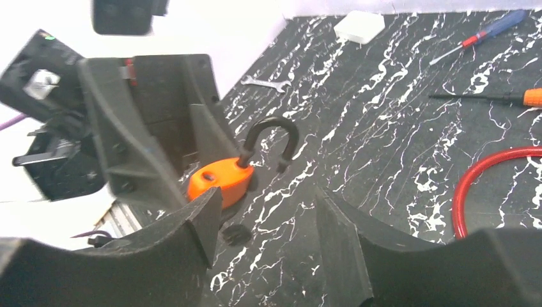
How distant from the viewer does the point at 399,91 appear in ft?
1.664

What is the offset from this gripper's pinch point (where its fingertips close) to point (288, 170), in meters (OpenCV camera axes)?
(0.034, 0.008, 0.377)

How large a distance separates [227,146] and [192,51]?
0.637 meters

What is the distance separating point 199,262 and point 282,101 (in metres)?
0.578

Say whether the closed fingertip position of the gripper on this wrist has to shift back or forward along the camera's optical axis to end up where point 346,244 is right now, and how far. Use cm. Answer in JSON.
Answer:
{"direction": "back", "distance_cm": 6.2}

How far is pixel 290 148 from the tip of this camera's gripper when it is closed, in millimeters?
42

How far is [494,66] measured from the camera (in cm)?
44.5

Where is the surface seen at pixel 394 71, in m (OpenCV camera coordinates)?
(0.240, -0.165, 0.541)

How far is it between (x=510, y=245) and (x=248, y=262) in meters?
0.460

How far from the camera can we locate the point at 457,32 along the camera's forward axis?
520mm

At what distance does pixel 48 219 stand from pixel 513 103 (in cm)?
94.6

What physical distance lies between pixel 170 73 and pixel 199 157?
0.072 m

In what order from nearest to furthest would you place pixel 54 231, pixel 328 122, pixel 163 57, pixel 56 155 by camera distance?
pixel 163 57, pixel 56 155, pixel 328 122, pixel 54 231

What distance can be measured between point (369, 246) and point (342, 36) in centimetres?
71.0

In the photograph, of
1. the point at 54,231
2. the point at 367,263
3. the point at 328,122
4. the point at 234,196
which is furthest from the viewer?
the point at 54,231

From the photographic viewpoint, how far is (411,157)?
425 mm

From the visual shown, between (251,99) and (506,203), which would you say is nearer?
(506,203)

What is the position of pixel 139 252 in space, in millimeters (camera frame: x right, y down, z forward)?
(-29, 21, 61)

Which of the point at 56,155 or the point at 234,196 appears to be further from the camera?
the point at 56,155

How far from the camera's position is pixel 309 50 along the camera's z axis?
718mm

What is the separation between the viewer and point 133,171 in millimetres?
188

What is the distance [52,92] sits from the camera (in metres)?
0.227

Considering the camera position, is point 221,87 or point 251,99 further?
point 221,87

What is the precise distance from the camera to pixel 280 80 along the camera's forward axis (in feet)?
2.303

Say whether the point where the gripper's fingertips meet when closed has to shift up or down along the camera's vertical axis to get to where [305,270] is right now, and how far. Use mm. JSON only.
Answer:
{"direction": "down", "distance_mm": 148}

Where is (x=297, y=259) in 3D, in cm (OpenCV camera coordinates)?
(4.0, 15.6, 42.0)

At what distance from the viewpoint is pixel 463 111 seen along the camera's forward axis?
42.7cm
